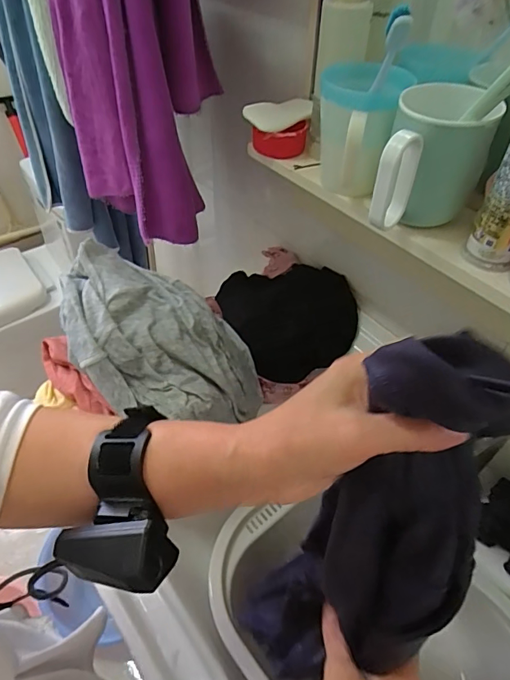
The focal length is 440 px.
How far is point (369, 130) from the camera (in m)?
0.383
